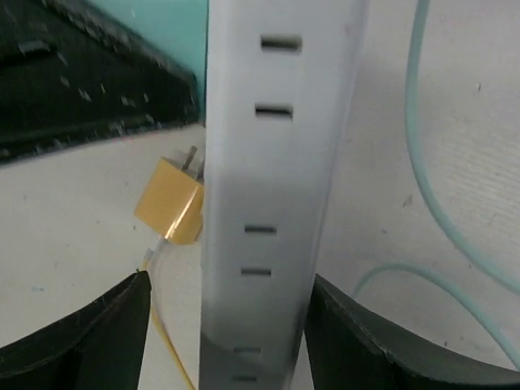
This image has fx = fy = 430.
Question: To tow the yellow plug at (x=170, y=204) farther from the long white power strip at (x=286, y=27), which way should the robot drag it, left or right?
Answer: left

Question: When painting this scene from back to front, would the yellow plug at (x=170, y=204) be painted after the long white power strip at (x=286, y=27)?
Answer: no

Question: Which side of the long white power strip at (x=286, y=27), right or left as the camera sees it, would you poke so that it slides farther from the yellow plug at (x=170, y=204)?
Answer: left

Question: If a second camera were placed far out along the first camera's view direction, facing back at it, which object would it see as more distant, the long white power strip at (x=286, y=27) or the yellow plug at (x=170, y=204)?
Answer: the long white power strip

Question: Sorting by position in the frame with the lowest in the image listed first, which of the long white power strip at (x=286, y=27) or the yellow plug at (x=170, y=204) comes first?
Answer: the yellow plug

